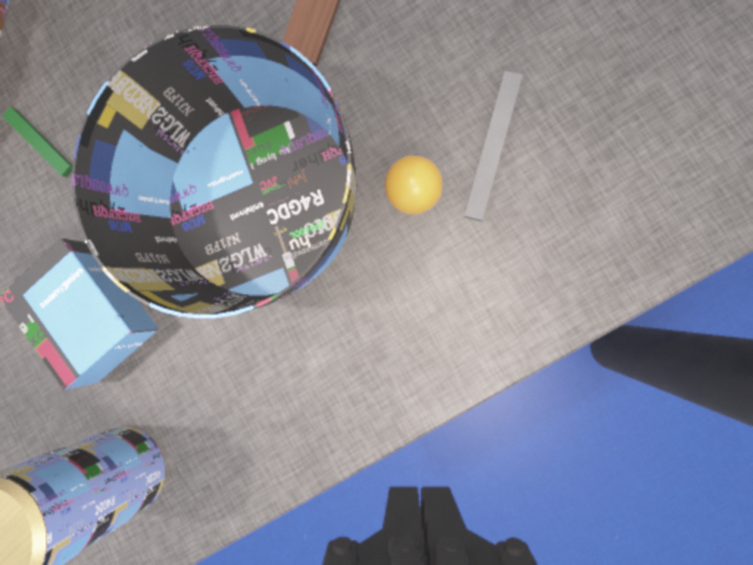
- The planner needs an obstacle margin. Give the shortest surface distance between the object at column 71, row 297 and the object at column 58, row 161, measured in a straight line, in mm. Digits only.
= 62
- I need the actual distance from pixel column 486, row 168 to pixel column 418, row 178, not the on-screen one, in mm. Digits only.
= 57
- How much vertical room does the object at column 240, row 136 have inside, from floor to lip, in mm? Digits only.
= 84
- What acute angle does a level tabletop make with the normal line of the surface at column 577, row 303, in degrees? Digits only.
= 90
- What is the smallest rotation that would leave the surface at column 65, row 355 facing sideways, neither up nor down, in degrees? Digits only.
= 90
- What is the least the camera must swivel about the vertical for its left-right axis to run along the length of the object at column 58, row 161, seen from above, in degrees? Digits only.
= 43
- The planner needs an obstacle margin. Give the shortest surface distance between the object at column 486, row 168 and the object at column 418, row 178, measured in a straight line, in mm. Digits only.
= 21
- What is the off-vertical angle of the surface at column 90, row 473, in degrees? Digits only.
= 0
